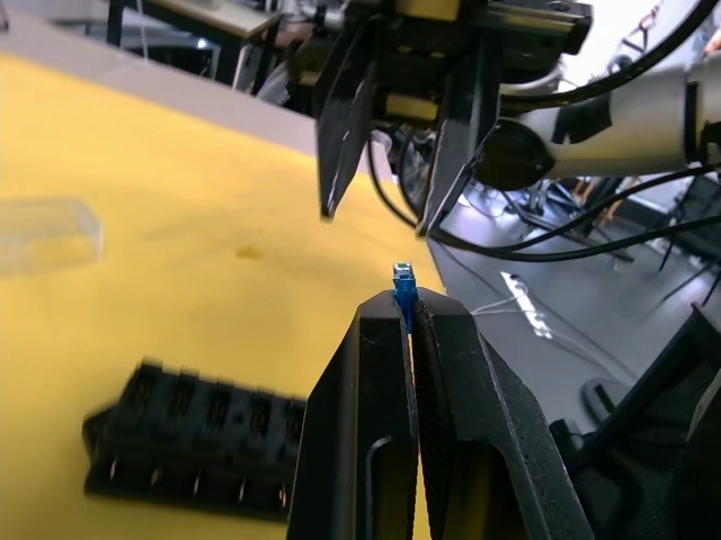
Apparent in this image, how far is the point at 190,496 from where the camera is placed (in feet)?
0.532

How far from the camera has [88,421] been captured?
174 millimetres

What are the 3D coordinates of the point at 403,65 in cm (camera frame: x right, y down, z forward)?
(1.5, -7.1, 15.6)

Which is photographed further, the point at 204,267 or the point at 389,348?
the point at 204,267

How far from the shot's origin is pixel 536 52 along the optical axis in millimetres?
146

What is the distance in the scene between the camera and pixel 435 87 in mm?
157

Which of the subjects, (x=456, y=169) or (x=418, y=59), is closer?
(x=456, y=169)

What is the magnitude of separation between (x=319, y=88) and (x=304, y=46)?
0.175ft

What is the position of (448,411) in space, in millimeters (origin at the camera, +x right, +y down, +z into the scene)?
(12, 20, 61)

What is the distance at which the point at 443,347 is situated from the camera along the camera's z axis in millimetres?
70

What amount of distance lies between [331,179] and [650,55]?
0.517 ft

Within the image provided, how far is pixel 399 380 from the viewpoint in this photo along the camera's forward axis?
0.066 metres

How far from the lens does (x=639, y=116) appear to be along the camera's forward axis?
271 millimetres

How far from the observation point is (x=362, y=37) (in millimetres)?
145

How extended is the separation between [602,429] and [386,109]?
1.801ft

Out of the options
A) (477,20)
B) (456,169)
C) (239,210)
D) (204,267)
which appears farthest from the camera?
(239,210)

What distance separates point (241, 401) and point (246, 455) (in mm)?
24

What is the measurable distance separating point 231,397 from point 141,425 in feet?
0.114

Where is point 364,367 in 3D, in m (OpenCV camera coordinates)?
(0.001, 0.015, 0.068)

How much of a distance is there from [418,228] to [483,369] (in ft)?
0.196

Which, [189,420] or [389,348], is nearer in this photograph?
[389,348]

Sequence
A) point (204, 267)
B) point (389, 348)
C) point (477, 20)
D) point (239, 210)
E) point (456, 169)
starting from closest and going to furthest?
point (389, 348)
point (456, 169)
point (477, 20)
point (204, 267)
point (239, 210)

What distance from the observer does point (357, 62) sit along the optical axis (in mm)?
139
